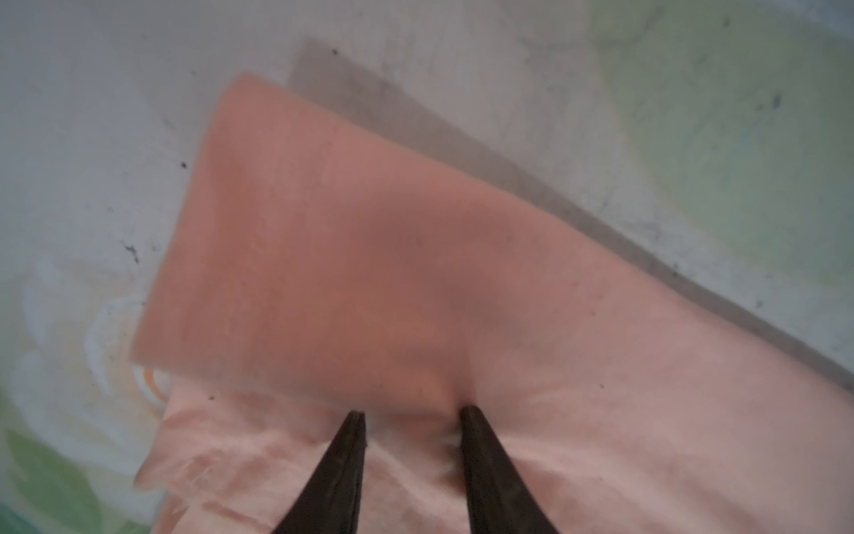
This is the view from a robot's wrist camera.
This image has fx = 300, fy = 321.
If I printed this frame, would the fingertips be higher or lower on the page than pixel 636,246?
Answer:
Lower.
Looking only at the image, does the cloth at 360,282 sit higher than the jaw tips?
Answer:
Yes.
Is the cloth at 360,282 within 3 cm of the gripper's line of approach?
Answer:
No.
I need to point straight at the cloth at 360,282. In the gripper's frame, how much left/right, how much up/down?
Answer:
0.01 m to the left; 0.04 m up.
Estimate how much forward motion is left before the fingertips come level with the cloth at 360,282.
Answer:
About 0.01 m.
